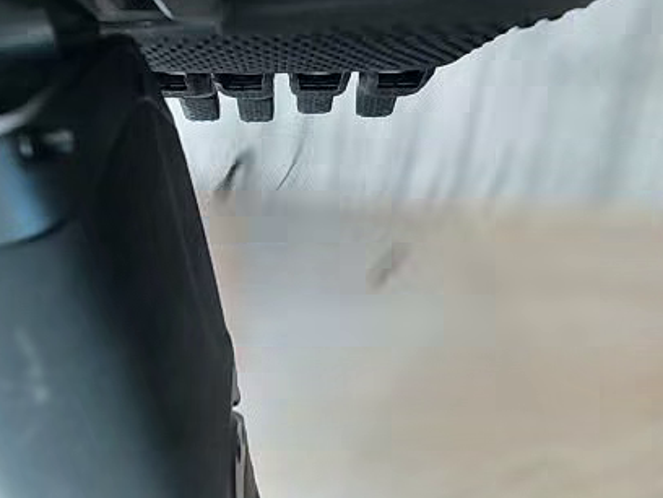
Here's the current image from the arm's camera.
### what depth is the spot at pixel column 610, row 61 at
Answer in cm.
18.1 cm from the camera.

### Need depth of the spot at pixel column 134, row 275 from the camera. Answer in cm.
The spot at pixel column 134, row 275 sits about 5.3 cm away.

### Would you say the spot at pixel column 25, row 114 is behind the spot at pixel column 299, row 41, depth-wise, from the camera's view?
No

